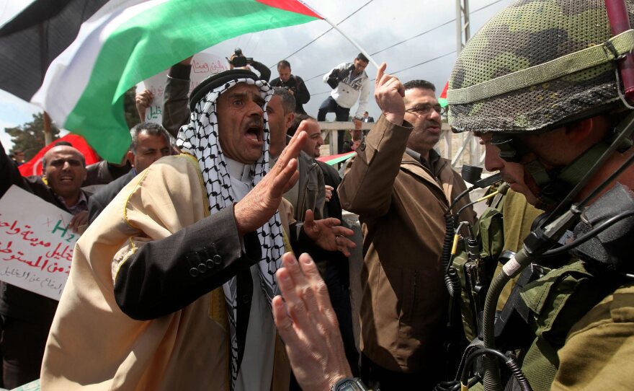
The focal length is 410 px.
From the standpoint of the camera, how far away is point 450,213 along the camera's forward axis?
2.37 meters

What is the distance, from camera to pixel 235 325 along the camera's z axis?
163 cm

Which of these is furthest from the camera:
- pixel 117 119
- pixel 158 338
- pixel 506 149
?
pixel 117 119

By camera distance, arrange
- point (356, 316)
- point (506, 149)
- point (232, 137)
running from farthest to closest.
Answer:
point (356, 316), point (232, 137), point (506, 149)

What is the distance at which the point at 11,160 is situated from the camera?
9.26 ft

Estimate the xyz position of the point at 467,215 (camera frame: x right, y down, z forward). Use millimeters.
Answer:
(1006, 133, 2762)

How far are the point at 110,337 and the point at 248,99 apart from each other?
128cm

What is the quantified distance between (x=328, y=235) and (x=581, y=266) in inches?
50.7

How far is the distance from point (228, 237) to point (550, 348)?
98cm

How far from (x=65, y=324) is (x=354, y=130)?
21.6 feet

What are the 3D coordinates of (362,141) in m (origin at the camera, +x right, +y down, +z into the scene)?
(0.27, -0.32, 2.42)

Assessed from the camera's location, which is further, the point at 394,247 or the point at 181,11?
the point at 181,11

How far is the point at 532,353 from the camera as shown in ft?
3.85

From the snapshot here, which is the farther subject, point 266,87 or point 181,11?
point 181,11

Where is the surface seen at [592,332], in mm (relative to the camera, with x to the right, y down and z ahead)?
(583, 289, 873)

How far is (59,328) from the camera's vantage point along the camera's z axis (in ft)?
4.88

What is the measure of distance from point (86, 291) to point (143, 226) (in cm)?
33

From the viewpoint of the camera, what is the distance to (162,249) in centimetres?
135

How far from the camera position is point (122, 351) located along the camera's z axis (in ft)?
4.82

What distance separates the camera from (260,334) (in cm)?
184

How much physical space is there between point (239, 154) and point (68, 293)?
3.16 ft

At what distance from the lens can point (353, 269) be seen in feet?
12.8

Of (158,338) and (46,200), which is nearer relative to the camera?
(158,338)
